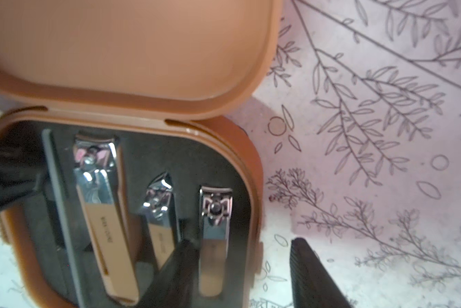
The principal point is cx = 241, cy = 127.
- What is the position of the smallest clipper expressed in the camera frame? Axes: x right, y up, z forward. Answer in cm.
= [-1.1, -4.1, 9.4]
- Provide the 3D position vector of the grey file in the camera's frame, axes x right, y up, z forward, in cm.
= [-7.7, -4.1, 10.1]
